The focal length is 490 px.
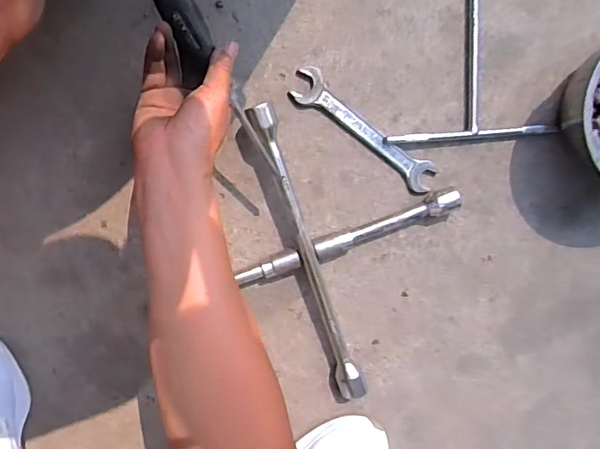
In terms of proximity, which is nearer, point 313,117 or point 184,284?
point 184,284

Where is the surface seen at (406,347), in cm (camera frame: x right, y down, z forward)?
(12.0, 14.4, 60.0)

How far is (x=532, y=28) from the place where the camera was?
0.54 meters

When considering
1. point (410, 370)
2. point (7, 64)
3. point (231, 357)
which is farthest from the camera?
point (410, 370)

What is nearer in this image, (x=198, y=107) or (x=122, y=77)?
(x=198, y=107)

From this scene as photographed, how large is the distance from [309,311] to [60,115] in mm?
345

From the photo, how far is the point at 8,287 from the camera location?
49.0 centimetres

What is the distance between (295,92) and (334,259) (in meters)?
0.19

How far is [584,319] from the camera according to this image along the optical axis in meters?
0.63

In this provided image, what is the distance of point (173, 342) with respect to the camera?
33.8 cm

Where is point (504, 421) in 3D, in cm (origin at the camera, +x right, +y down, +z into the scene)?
(23.6, 23.3, 62.9)

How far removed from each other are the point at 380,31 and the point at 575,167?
0.26 m

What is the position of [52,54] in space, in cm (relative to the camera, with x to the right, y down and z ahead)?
(-24.9, -17.2, 46.0)

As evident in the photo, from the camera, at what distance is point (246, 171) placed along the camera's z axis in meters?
0.53

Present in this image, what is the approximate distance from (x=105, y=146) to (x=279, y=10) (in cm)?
22.9

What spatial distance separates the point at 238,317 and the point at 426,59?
34.8cm

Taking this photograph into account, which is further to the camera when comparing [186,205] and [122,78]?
[122,78]

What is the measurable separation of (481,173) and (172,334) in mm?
391

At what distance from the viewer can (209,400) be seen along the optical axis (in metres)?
0.33

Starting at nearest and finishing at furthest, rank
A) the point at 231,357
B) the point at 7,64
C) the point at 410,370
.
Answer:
the point at 231,357
the point at 7,64
the point at 410,370

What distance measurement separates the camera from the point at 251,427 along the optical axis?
0.33 m

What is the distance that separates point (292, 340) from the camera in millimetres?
572

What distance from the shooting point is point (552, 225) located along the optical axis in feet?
1.97
